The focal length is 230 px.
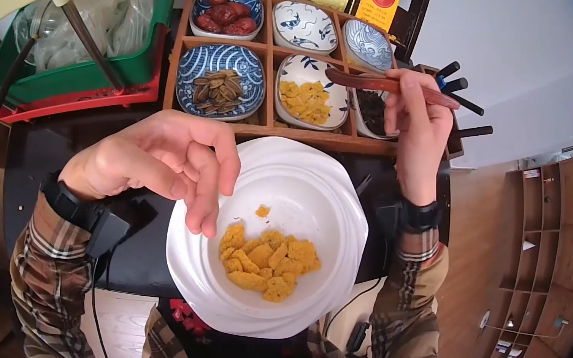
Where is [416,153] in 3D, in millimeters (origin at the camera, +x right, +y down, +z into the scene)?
(132, -24, 211)

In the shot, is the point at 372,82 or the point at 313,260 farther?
the point at 313,260

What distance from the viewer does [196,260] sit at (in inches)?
7.79

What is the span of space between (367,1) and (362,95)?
0.726 feet

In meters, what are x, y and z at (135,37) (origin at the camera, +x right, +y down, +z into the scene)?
(-0.156, -0.151, 0.175)

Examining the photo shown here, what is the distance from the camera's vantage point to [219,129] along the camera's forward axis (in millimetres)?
163

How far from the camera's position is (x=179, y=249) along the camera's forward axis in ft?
0.628

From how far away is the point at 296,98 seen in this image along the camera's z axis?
0.277 m

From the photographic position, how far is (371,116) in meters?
0.304

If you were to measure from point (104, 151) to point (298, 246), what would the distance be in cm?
21.5

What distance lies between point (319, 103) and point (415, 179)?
15.1 centimetres

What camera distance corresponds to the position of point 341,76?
0.232 m

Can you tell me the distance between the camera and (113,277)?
21.7cm

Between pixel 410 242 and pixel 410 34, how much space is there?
42.4cm

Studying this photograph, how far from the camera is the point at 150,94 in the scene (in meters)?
0.223

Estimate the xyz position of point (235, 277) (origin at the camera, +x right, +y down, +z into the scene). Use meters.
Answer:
(-0.051, 0.104, 0.227)

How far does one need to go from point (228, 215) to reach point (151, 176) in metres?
0.129

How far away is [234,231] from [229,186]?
99mm

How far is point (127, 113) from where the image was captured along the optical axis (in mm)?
239
